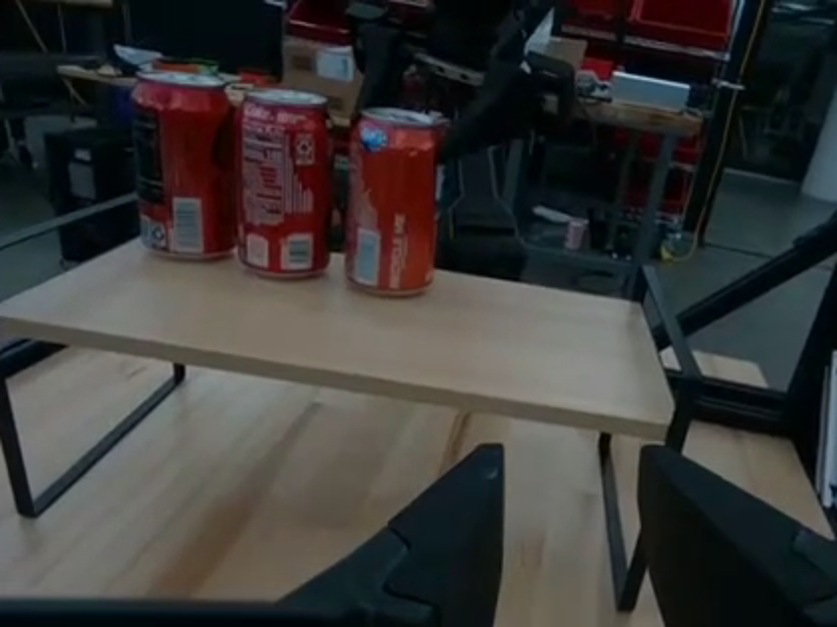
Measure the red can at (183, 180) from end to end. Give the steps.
Physical span ≈ 12.6 cm
Opposite edges: (180, 71), (186, 257)
Apparent span = √((186 − 180)² + (257 − 71)²) = 186 px
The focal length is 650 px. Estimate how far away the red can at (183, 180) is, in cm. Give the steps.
Depth = focal length × physical span / apparent span = 650 × 12.6 / 186 = 44.0 cm
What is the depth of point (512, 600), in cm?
42.5
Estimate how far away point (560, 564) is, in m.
0.463
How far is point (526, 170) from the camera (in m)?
2.786
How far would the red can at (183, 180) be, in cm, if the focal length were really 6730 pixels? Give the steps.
Depth = focal length × physical span / apparent span = 6730 × 12.6 / 186 = 455.9 cm
